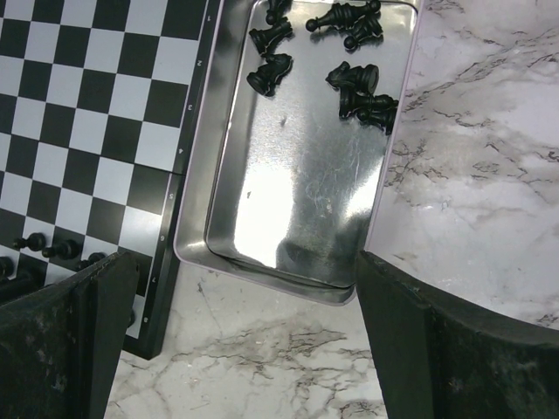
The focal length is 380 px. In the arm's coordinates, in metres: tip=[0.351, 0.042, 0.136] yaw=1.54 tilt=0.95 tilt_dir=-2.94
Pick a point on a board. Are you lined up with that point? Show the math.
Board: at (68, 85)
Spot straight below the gripper: (302, 245)
Error right in the image ≈ -0.183 m
Error up in the image ≈ 0.127 m
Image right, in the arm's axes = (cos(yaw), sin(yaw)) = (cos(1.54), sin(1.54)) = (0.031, 1.000)
Image up, in the arm's axes = (-sin(yaw), cos(yaw)) = (-1.000, 0.031)
Move = error right · image right + error up · image up = -0.183 · (0.031, 1.000) + 0.127 · (-1.000, 0.031) = (-0.133, -0.179) m
New position = tip + move = (0.351, 0.042) + (-0.133, -0.179) = (0.218, -0.137) m
Distance to move = √((-0.133)² + (-0.179)²) = 0.223 m
Lined up (within 0.02 m)? 0.223 ≥ 0.02, so no
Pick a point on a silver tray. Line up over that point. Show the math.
Silver tray: at (286, 161)
Spot straight below the gripper: (302, 245)
Error right in the image ≈ -0.010 m
Error up in the image ≈ 0.058 m
Image right, in the arm's axes = (cos(yaw), sin(yaw)) = (cos(1.54), sin(1.54)) = (0.031, 1.000)
Image up, in the arm's axes = (-sin(yaw), cos(yaw)) = (-1.000, 0.031)
Move = error right · image right + error up · image up = -0.010 · (0.031, 1.000) + 0.058 · (-1.000, 0.031) = (-0.058, -0.008) m
New position = tip + move = (0.351, 0.042) + (-0.058, -0.008) = (0.293, 0.034) m
Distance to move = √((-0.058)² + (-0.008)²) = 0.059 m
Lined up already (within 0.02 m)? 0.059 ≥ 0.02, so no
